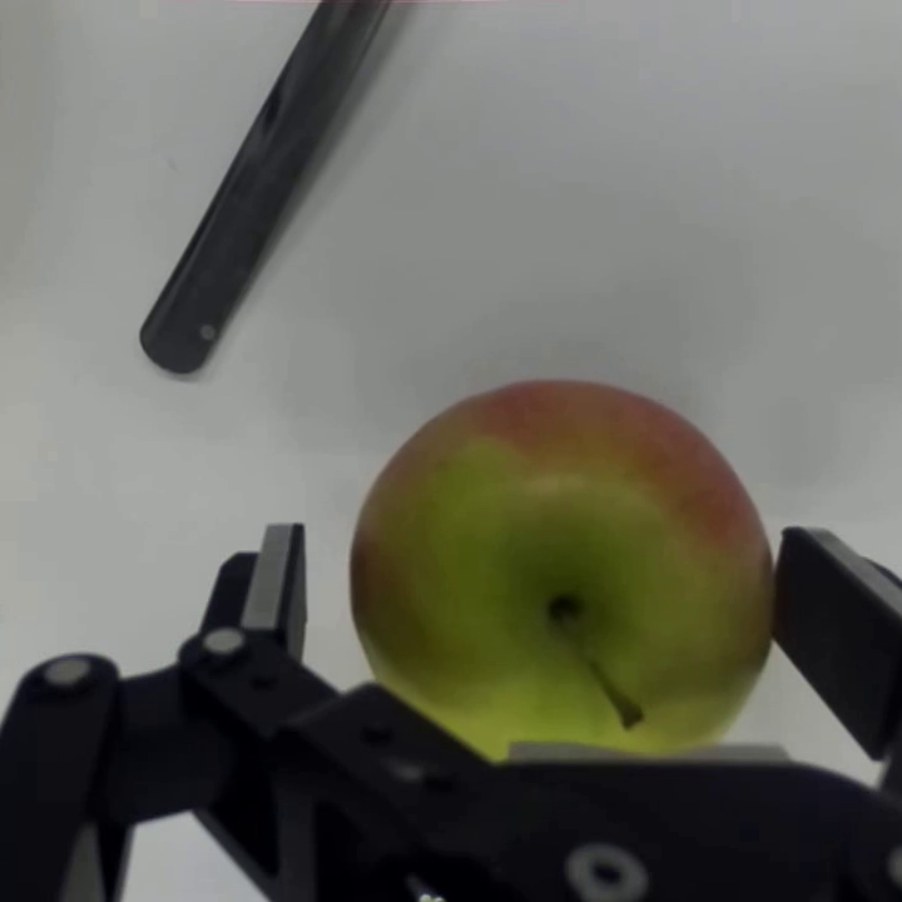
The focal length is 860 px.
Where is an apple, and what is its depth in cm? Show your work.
Location: (564, 561)
Edge pixels: (351, 575), (771, 561)
Apparent size = √((771 − 351)² + (575 − 561)²) = 420 px
True size ≈ 6.8 cm
Distance = focal length × true size / apparent size = 860 × 6.8 / 420 = 13.9 cm
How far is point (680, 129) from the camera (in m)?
0.170
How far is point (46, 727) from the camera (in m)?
0.098
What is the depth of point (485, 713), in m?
0.133
